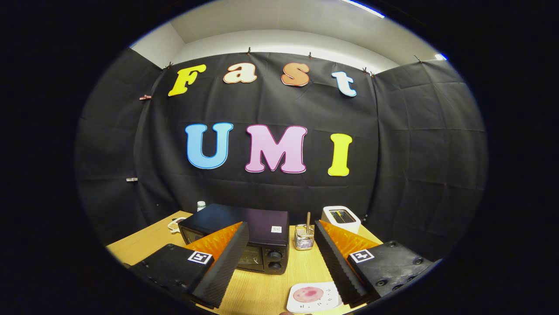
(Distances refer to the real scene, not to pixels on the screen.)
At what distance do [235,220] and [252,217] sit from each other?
0.056 metres

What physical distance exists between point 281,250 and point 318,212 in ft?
2.094

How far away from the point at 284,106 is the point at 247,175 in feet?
1.750

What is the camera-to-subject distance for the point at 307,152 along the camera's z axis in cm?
85.1

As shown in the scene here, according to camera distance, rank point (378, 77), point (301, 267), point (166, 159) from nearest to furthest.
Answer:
point (301, 267), point (166, 159), point (378, 77)

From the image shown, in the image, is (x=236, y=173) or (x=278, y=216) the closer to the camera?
(x=278, y=216)

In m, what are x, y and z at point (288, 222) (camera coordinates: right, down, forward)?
(0.015, 0.210, 0.410)

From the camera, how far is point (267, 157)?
0.821 metres

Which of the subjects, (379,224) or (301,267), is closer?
(301,267)

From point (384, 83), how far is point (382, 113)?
341 millimetres

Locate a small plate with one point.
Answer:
(314, 297)

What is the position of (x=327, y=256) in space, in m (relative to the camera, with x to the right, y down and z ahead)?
(0.035, 0.085, 0.086)

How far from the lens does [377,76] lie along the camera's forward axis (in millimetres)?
844

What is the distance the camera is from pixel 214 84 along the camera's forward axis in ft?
2.517

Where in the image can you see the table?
(262, 288)

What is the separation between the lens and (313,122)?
85.4 cm

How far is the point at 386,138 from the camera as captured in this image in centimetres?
87.1

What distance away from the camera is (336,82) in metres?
0.876

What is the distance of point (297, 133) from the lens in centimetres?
84.0
